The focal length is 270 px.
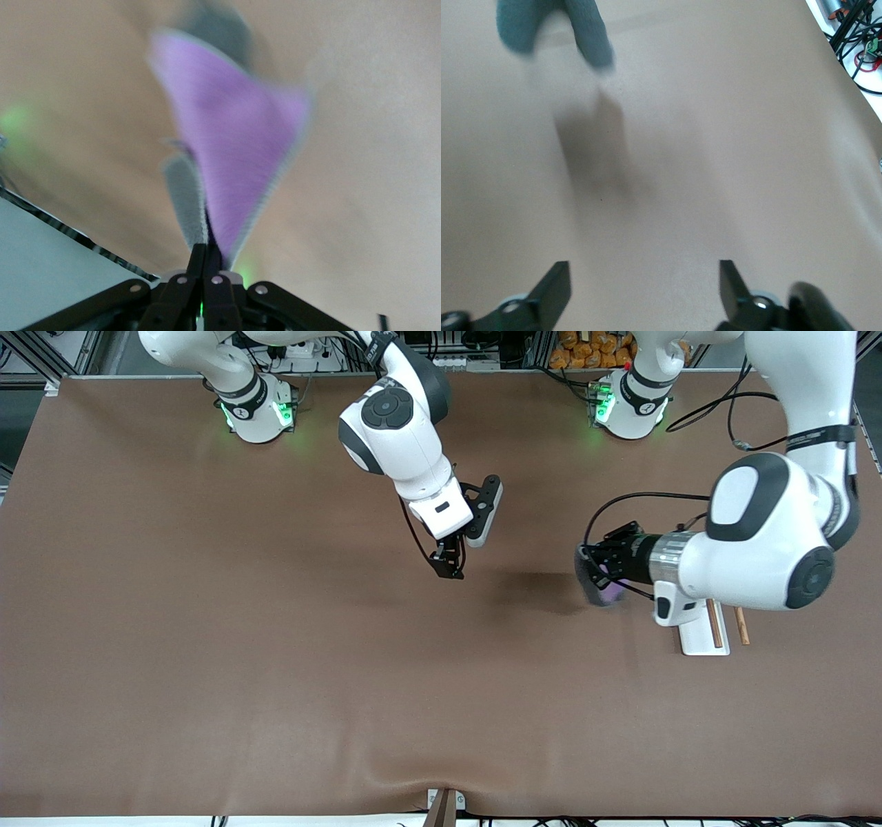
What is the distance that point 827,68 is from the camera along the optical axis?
0.51m

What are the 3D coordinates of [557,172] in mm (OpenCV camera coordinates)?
(-166, 10, 419)

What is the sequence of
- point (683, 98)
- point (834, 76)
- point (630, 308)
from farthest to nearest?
point (834, 76) > point (683, 98) > point (630, 308)

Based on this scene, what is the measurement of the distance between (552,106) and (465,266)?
0.882ft

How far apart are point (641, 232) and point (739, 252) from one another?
0.15 m

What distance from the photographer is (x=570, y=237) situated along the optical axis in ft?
1.30

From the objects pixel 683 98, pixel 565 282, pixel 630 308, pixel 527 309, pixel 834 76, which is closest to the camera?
pixel 527 309

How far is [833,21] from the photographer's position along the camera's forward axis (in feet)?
1.82

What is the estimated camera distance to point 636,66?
47.7 centimetres

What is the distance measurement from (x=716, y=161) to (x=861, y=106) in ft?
1.00

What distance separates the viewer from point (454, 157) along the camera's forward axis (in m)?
0.41

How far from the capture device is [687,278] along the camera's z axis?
39.8 centimetres

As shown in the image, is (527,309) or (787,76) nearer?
(527,309)

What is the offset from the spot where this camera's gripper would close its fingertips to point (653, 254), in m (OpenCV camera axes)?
(-0.005, 0.073, 0.238)

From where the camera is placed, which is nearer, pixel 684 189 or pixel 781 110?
pixel 684 189

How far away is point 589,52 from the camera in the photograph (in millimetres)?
302

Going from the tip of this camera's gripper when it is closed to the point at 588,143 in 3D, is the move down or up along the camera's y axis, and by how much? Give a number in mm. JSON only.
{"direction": "up", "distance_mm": 97}

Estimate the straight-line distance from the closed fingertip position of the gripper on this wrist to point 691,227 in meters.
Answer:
0.26

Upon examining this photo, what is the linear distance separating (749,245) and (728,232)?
39 mm

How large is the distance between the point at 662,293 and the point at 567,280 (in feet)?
0.91

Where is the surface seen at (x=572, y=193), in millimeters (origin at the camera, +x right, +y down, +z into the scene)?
(-141, 43, 413)

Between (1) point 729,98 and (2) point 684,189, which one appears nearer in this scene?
(2) point 684,189

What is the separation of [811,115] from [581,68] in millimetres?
421

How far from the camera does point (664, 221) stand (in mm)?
415

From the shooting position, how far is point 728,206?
1.408ft

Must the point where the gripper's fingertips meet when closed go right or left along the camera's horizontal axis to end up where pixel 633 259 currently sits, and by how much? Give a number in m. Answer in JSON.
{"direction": "left", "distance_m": 0.033}

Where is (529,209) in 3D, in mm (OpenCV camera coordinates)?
(-202, 65, 401)
